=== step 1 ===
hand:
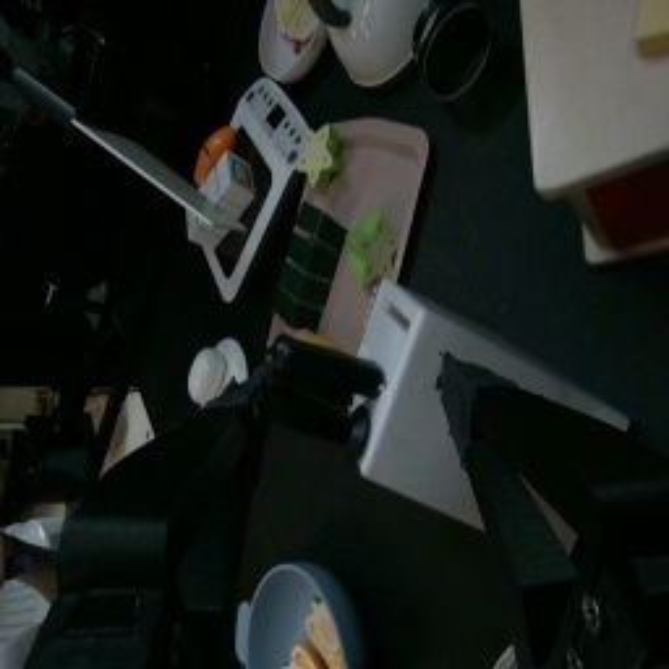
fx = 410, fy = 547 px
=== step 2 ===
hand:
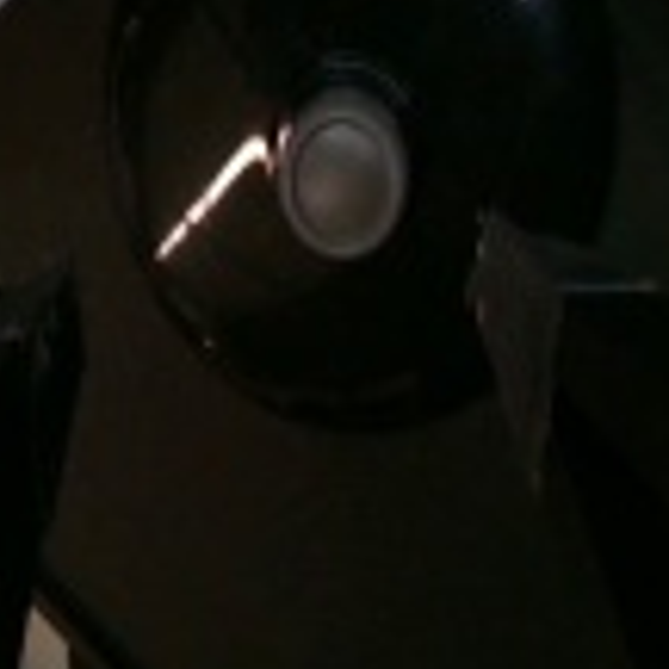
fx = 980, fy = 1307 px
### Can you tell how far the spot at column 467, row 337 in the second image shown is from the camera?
Looks like 19.9 cm.

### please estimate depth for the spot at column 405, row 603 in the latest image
About 23.3 cm.

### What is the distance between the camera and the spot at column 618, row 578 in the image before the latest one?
The spot at column 618, row 578 in the image before the latest one sits about 6.8 cm away.

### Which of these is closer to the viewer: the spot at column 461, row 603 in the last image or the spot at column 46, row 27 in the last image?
I'd say the spot at column 46, row 27 in the last image.

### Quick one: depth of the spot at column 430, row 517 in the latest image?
22.5 cm from the camera.

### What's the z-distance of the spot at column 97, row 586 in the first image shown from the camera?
7.0 cm or so.

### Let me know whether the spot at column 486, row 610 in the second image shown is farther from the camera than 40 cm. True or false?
false

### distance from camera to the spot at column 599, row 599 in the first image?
The spot at column 599, row 599 in the first image sits about 7.1 cm away.

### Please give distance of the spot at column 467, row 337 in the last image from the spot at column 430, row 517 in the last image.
About 4.0 cm apart.

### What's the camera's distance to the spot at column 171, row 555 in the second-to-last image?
7.2 cm.

